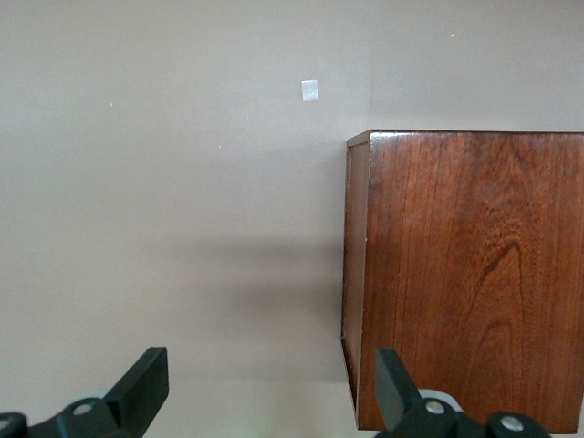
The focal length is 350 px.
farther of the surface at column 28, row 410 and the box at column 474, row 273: the surface at column 28, row 410
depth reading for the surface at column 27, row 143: 57.1 centimetres
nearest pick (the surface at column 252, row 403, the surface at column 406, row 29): the surface at column 406, row 29
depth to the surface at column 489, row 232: 37.0 centimetres
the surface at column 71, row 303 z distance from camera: 61.9 centimetres
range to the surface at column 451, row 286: 38.1 centimetres
